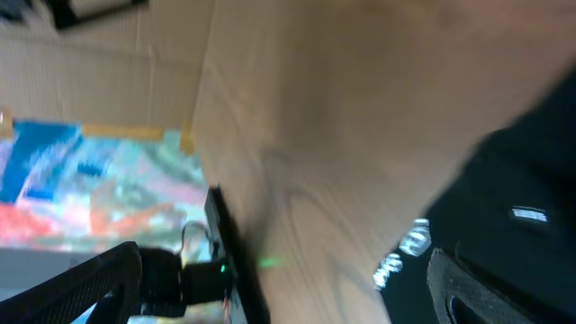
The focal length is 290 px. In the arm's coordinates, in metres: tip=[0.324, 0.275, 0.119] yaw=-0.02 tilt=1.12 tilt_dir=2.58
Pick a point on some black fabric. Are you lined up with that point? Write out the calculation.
Black fabric: at (518, 172)
Where the gripper would land if lowered vertically: (453, 238)
Offset right in the picture ~ 0.029 m
Offset up in the picture ~ 0.033 m
Picture right, in the arm's axes = (cos(yaw), sin(yaw)) = (cos(-0.02), sin(-0.02)) = (1.000, -0.020)
Picture up, in the arm's axes = (-sin(yaw), cos(yaw)) = (0.020, 1.000)
Move = offset right * picture right + offset up * picture up = 0.029 * (1.000, -0.020) + 0.033 * (0.020, 1.000) = (0.030, 0.032) m
New position = tip + move = (0.324, 0.275) + (0.030, 0.032) = (0.354, 0.307) m
Length of the move = sqrt(0.030**2 + 0.032**2) = 0.044 m
Lined up (within 0.02 m)? 0.044 >= 0.02, so no
